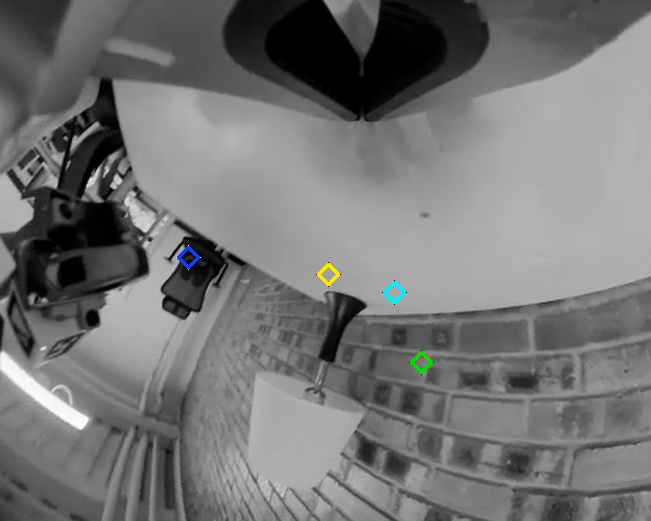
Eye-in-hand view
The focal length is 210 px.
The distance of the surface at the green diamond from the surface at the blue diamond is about two hundred seventy centimetres.
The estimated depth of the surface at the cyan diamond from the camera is thirty-five centimetres.
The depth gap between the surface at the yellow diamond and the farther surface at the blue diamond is two hundred two centimetres.
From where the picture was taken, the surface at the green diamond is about thirty-six centimetres away.
